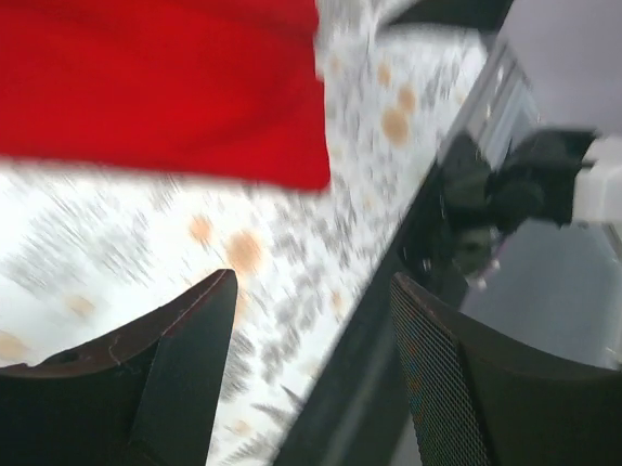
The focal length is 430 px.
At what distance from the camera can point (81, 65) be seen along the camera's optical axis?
264 mm

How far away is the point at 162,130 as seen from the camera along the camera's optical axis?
0.29 meters

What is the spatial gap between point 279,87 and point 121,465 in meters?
0.33

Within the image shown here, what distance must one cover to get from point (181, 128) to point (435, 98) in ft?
1.03

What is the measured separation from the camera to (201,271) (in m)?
0.30

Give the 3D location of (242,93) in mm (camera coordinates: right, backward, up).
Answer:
(-54, -333, 109)

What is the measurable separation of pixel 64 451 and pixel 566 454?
0.06 m

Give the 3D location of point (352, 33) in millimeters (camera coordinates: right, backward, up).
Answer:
(42, -418, 199)

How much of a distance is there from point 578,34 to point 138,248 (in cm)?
59.5

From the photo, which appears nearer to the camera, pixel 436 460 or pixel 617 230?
pixel 436 460

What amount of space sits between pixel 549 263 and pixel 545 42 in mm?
309

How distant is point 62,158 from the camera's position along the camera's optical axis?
0.25 meters

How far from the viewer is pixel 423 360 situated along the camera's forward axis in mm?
102

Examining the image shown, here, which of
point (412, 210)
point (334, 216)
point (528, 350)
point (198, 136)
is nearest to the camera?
point (528, 350)

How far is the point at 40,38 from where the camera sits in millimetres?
251

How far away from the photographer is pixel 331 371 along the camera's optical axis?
1.187ft

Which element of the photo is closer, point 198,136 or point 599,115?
point 198,136

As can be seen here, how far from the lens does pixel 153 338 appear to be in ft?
0.28

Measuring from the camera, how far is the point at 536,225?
1.966 ft

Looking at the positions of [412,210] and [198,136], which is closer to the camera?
[198,136]

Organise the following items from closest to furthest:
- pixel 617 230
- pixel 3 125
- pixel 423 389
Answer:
pixel 423 389 < pixel 3 125 < pixel 617 230

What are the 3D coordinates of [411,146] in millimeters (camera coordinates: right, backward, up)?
(108, -455, 92)

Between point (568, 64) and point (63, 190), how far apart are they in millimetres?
634
